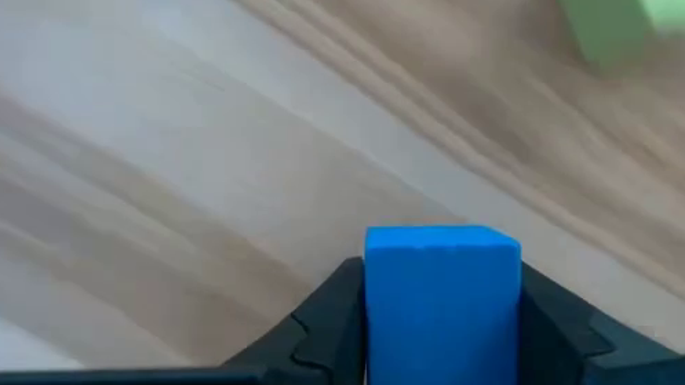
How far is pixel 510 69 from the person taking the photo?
0.120 meters

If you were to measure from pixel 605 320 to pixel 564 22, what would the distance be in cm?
8.8

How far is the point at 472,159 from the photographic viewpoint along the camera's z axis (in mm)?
121

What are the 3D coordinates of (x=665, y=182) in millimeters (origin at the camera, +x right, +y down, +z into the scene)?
(92, -3, 118)

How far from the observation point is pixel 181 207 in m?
0.127

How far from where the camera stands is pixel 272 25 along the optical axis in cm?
12.5

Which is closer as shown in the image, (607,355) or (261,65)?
(607,355)

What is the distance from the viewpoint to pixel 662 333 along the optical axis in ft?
0.387

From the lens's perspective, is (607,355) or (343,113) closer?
(607,355)

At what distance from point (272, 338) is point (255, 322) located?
2.40 inches

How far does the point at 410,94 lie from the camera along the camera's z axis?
0.401 feet

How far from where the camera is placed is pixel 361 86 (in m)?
0.123

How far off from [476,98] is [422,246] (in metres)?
0.058

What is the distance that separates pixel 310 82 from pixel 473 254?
69 millimetres

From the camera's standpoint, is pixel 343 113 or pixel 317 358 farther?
pixel 343 113

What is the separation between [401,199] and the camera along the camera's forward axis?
0.123 metres

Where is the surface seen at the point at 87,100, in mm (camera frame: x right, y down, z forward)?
(-69, -25, 128)
